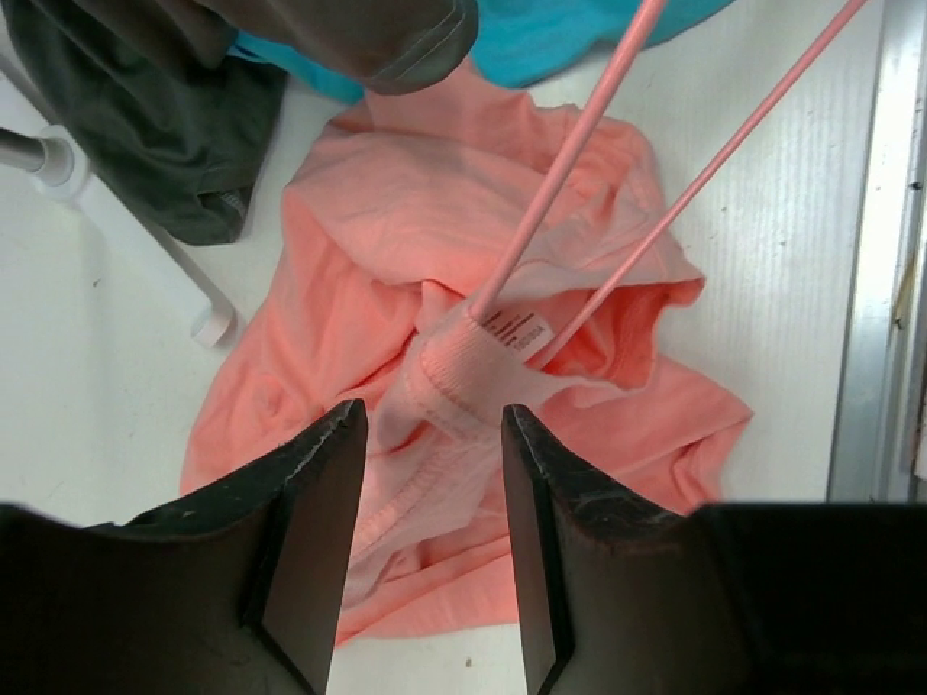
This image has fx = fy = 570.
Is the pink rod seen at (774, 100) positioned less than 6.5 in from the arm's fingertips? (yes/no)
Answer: No
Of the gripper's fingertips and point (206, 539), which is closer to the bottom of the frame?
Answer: Point (206, 539)
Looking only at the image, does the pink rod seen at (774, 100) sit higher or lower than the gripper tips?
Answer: Higher
